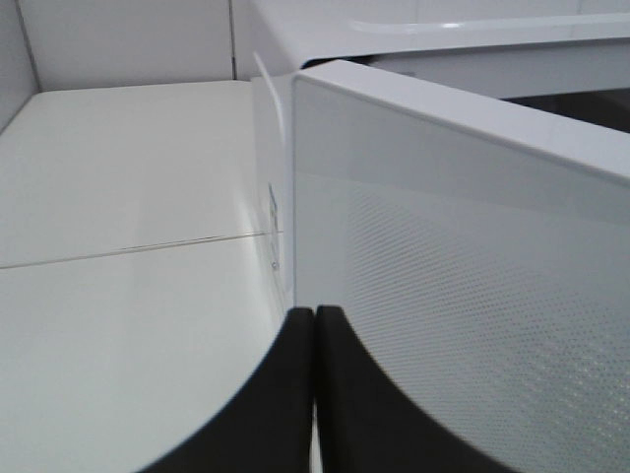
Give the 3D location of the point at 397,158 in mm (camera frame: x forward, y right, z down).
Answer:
(201, 35, -24)

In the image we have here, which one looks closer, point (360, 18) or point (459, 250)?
point (459, 250)

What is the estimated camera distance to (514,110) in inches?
6.97

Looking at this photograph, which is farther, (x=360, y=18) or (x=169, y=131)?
(x=169, y=131)

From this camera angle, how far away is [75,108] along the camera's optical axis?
0.911m

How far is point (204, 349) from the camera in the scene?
0.415 m

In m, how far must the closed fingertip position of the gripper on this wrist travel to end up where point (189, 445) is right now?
0.058

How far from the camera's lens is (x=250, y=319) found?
1.460 ft

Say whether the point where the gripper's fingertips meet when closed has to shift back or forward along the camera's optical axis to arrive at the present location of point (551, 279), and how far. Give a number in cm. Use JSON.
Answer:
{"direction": "forward", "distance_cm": 4.7}

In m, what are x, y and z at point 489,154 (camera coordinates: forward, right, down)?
(0.167, 0.060, -0.021)

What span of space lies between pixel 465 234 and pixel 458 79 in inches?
4.32

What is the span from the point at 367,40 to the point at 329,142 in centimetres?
6.6

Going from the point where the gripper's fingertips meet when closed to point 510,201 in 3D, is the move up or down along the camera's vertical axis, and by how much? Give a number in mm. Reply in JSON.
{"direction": "up", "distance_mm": 36}

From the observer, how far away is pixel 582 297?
16.1 centimetres

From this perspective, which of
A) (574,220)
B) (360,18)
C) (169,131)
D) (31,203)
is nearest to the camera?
(574,220)

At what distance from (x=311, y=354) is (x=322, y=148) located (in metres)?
0.153

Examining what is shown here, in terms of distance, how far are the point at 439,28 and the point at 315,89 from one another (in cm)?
10.1

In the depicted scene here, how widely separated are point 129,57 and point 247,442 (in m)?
1.012

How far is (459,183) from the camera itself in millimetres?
182

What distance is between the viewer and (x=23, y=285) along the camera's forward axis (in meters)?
0.489

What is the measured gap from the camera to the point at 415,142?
0.189 metres

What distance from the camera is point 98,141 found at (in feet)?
2.583

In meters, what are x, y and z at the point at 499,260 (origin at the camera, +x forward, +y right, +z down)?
(0.181, 0.069, 0.017)

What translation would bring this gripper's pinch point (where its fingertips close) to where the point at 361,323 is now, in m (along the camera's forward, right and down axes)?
(0.142, 0.026, 0.027)

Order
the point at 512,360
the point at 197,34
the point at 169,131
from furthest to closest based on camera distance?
the point at 197,34 → the point at 169,131 → the point at 512,360

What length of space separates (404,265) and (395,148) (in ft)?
0.183

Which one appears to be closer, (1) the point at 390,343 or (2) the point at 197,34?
(1) the point at 390,343
